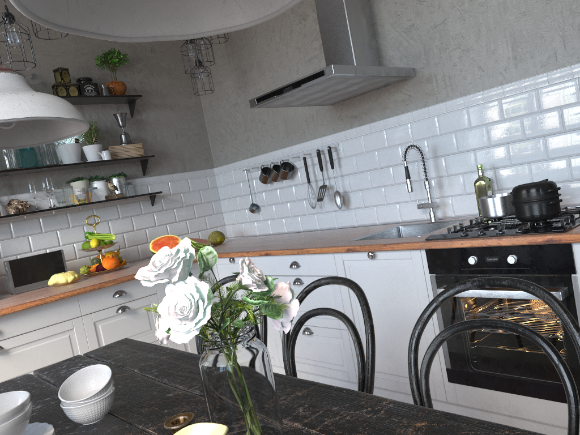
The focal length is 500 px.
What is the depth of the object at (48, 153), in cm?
357.5
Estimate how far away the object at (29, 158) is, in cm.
355.8
